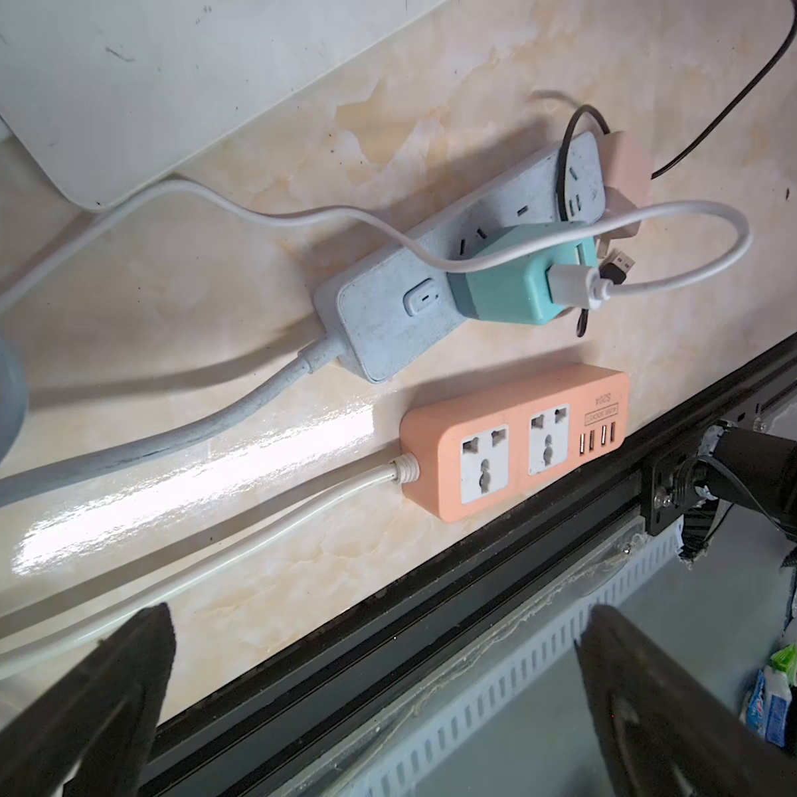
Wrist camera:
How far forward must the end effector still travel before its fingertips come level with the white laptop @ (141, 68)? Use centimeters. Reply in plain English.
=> The forward offset of the white laptop @ (141, 68) from the gripper's fingertips along the gripper's pointing direction is 10.4 centimeters.
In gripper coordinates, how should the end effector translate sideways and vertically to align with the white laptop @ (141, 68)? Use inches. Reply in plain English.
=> To center the white laptop @ (141, 68) on the tool axis, the gripper moves 2.8 inches to the left and 4.2 inches up.
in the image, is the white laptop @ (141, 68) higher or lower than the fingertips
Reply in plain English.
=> The white laptop @ (141, 68) is higher in the image.
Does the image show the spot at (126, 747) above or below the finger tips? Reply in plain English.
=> In the image, the spot at (126, 747) is below the finger tips.
